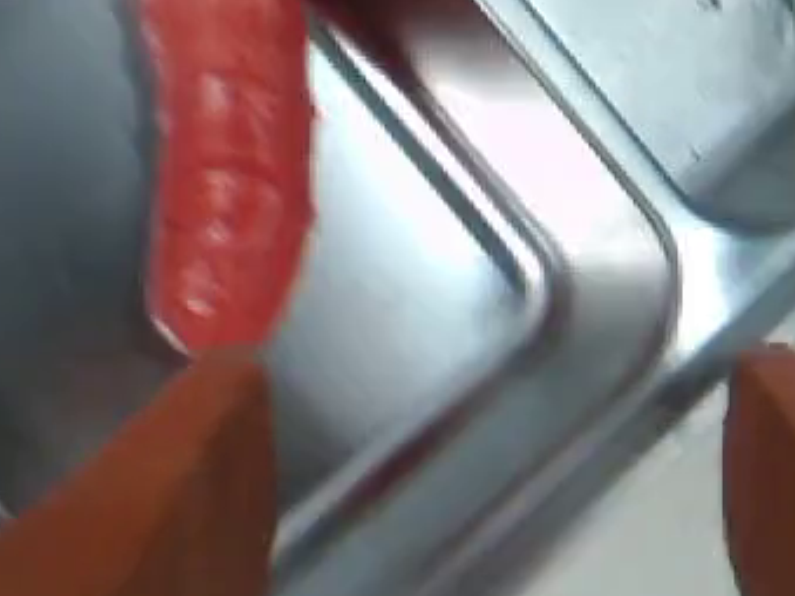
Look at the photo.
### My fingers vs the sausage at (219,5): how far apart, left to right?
47 millimetres to the left

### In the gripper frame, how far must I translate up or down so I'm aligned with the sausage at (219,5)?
23 millimetres up

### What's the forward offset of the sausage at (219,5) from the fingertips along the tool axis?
90 millimetres

